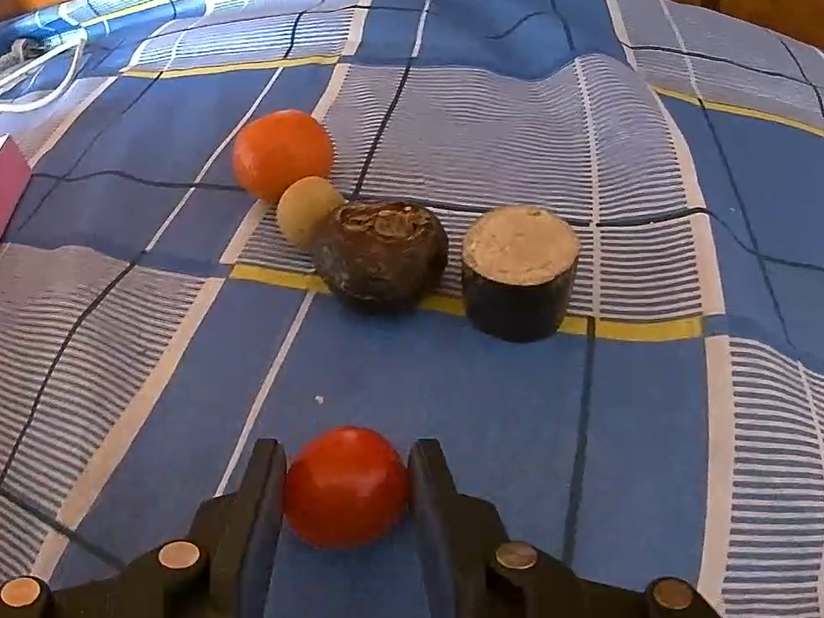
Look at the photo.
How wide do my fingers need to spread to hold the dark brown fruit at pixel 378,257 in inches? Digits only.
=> 1.7
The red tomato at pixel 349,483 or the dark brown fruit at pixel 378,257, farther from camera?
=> dark brown fruit
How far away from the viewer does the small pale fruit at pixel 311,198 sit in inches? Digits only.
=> 7.2
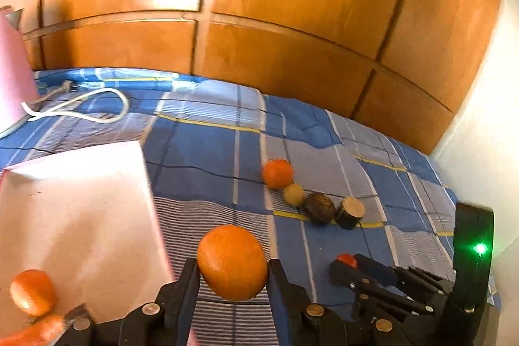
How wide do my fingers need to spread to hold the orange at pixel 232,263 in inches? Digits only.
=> 1.2
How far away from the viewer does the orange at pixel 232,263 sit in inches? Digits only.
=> 4.1
